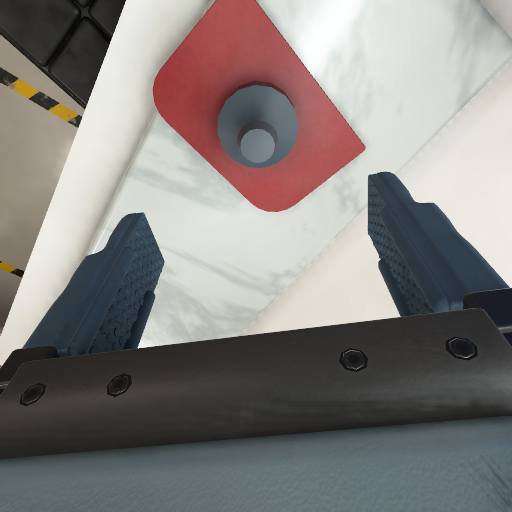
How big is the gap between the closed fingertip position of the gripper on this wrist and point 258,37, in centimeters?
17.4

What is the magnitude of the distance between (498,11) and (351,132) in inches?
5.46

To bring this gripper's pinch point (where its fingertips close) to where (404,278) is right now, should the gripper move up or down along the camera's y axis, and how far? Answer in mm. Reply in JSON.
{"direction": "down", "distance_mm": 22}

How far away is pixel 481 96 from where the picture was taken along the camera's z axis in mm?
303

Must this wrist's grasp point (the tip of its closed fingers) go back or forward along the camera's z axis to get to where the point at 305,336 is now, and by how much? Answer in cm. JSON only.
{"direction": "back", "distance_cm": 8.7}

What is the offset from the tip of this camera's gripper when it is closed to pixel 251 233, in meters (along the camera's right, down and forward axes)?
(-0.005, -0.008, 0.203)

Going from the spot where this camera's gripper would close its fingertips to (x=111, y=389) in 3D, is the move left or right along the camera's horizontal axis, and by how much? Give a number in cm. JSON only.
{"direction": "left", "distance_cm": 2.7}

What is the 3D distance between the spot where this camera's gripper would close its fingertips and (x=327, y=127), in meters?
0.17

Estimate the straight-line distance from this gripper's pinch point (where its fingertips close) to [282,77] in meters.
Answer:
0.17

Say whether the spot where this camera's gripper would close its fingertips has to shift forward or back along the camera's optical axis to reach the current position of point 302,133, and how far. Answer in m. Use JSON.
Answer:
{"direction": "forward", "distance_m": 0.139}

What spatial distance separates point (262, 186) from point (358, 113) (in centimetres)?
10.1

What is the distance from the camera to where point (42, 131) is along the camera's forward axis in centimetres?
131.0

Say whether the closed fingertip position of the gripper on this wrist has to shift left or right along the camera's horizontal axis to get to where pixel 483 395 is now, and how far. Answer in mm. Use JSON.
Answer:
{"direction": "right", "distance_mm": 33}

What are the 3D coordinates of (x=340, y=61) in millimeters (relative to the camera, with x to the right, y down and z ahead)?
(64, -148, 263)

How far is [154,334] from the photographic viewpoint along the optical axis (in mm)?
448

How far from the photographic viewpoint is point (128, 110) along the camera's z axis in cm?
31.2

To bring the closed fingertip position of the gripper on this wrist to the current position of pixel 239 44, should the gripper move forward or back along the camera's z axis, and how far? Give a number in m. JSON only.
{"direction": "forward", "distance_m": 0.101}

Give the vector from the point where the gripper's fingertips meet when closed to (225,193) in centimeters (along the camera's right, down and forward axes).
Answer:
(-3.0, -4.4, 17.6)

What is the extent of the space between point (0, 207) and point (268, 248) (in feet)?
5.29

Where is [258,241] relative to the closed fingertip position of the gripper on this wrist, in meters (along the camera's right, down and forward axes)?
(0.002, 0.000, 0.208)
